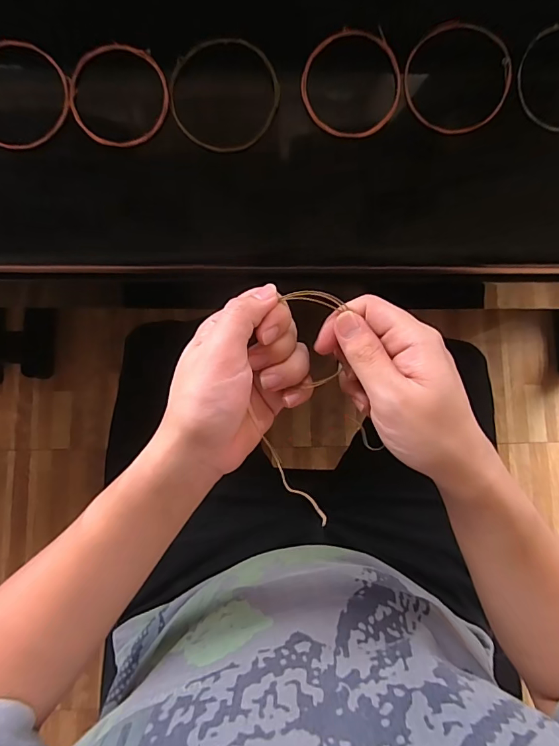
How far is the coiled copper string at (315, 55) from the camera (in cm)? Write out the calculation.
Opposite edges: (350, 29), (350, 139)
True span: about 7.8 cm
Span in pixels = 139 - 29 = 110 px
Focal length: about 410 px
Depth = focal length * true span / span in pixels = 410 * 7.8 / 110 = 29.1 cm
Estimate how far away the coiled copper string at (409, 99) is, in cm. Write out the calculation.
Opposite edges: (456, 21), (456, 136)
True span: about 8.3 cm
Span in pixels = 136 - 21 = 115 px
Depth = focal length * true span / span in pixels = 410 * 8.3 / 115 = 29.6 cm
